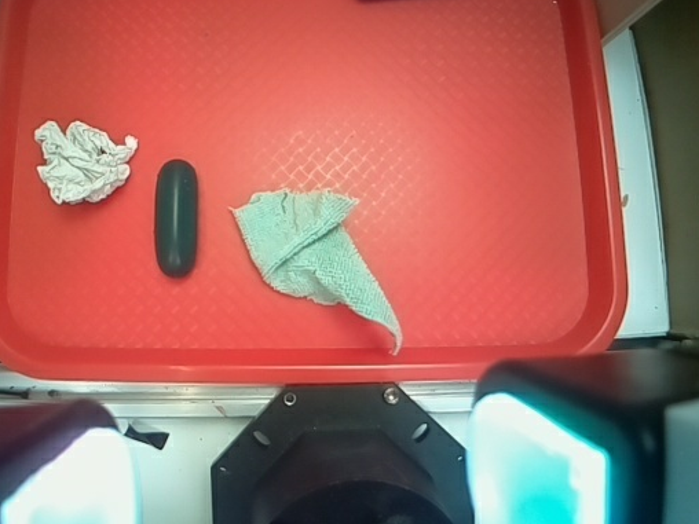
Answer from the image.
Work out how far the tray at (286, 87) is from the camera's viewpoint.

0.29 metres

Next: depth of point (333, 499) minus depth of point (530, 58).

-0.11 metres

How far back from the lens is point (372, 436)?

0.25 metres

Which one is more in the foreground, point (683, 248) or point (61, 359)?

Point (61, 359)

